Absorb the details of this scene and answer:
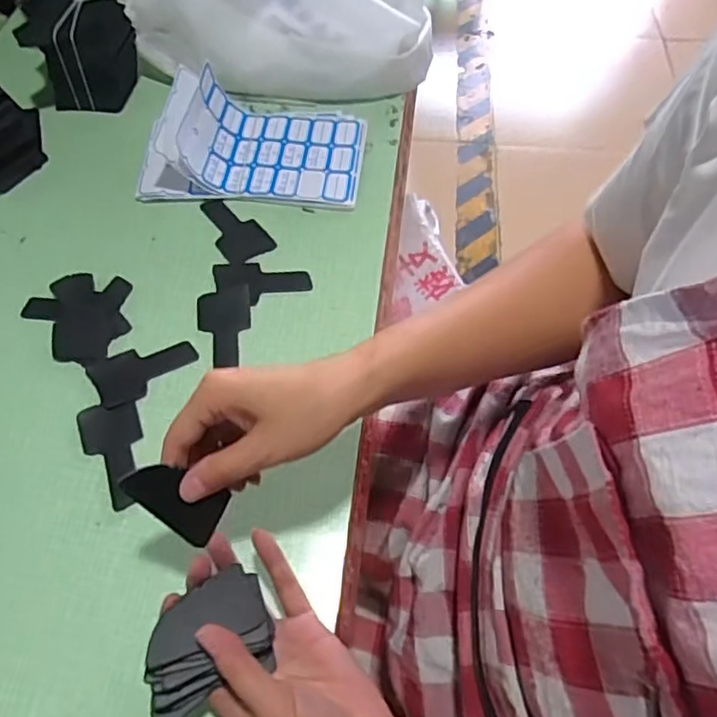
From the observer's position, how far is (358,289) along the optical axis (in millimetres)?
540

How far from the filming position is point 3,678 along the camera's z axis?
38.9cm

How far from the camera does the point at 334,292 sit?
538 millimetres

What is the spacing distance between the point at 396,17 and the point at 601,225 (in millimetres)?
360

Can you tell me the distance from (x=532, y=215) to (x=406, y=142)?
3.140 feet

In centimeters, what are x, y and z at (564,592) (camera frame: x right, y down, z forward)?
(9.8, 11.1, 33.5)

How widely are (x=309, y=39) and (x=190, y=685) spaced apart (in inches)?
22.51

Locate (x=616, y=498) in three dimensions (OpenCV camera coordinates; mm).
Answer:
(94, 51, 256)

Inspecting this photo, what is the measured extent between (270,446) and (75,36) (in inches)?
18.79

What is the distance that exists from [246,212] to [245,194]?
0.02 m

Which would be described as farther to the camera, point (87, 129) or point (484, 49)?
point (484, 49)

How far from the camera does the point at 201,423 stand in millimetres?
361

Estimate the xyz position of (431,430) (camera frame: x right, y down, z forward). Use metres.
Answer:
(0.054, 0.053, 0.506)

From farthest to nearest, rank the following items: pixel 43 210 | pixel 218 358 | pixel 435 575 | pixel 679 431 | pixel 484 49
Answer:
1. pixel 484 49
2. pixel 43 210
3. pixel 218 358
4. pixel 435 575
5. pixel 679 431

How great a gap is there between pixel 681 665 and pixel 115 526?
338 mm

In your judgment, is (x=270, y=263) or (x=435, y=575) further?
(x=270, y=263)

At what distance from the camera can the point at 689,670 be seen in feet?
0.78

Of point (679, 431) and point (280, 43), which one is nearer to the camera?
point (679, 431)

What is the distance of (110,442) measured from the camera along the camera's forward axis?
0.47 meters

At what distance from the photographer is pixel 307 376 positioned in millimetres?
357

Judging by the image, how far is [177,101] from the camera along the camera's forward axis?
1.814ft

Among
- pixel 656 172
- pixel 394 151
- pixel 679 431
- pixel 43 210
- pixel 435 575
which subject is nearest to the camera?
pixel 679 431

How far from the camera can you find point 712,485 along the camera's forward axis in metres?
0.22
